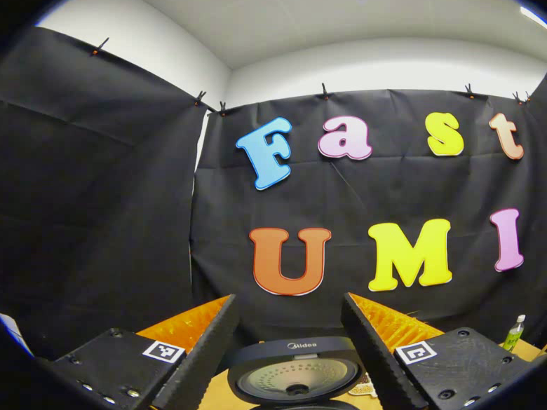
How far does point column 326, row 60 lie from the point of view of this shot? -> 151.6 centimeters
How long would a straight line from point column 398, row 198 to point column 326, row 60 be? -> 158.1 centimeters
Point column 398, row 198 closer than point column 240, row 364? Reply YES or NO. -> NO
